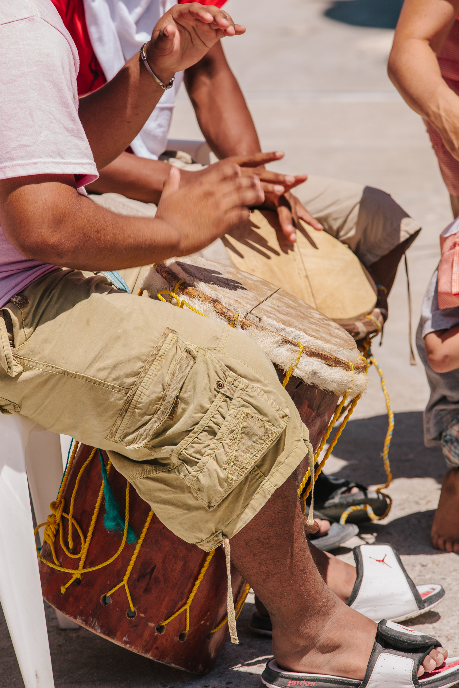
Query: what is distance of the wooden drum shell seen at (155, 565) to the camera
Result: 144.2 centimeters
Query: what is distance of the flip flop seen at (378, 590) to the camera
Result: 157.6 centimeters
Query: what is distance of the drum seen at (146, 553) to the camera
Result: 144.2 centimeters
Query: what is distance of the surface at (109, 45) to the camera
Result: 185.4 centimeters
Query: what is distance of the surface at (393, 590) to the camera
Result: 158.2 centimeters
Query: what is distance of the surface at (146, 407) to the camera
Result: 127.7 centimeters
